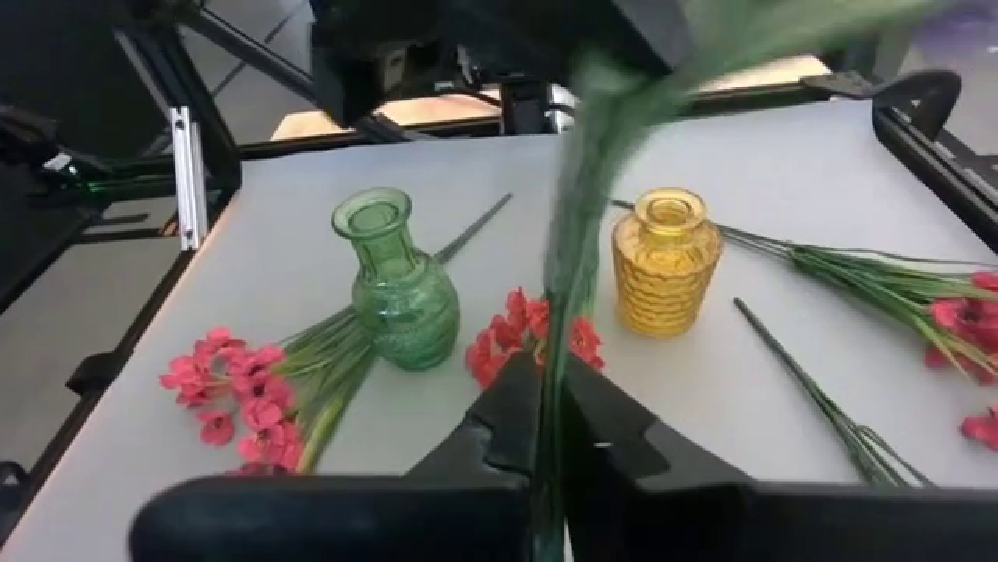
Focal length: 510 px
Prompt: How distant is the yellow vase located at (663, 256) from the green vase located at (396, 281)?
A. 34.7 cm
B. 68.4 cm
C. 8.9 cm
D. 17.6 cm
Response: D

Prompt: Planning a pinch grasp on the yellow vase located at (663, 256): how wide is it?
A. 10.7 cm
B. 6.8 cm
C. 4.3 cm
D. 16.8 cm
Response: B

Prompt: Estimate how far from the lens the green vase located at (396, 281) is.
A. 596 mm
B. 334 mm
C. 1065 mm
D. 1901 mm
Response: B

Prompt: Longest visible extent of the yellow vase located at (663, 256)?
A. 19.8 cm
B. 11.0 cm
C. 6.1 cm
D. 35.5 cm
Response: B

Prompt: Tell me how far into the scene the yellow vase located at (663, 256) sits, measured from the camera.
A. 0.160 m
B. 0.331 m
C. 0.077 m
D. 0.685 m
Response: B

